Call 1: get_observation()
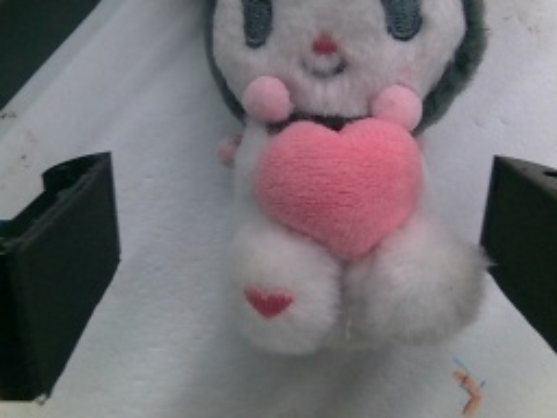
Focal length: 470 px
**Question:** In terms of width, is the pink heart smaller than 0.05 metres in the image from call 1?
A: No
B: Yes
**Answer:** B

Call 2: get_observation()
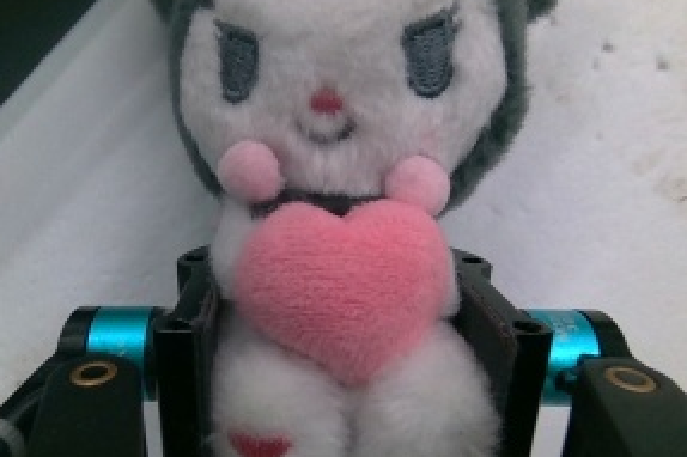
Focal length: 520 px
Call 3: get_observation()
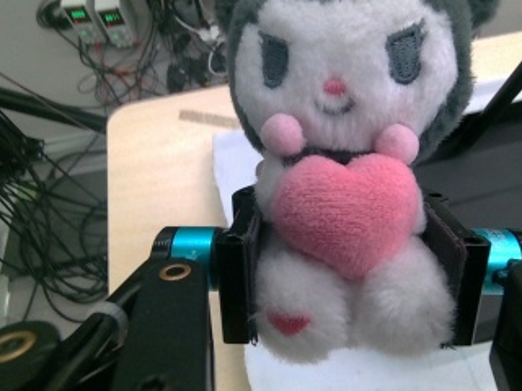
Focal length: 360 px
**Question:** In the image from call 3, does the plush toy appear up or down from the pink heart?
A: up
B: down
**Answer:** A

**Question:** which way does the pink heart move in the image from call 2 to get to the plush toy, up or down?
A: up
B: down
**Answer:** A

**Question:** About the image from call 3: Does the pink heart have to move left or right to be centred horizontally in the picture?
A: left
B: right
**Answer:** A

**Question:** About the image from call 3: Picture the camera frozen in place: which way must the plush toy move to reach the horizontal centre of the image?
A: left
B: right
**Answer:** A

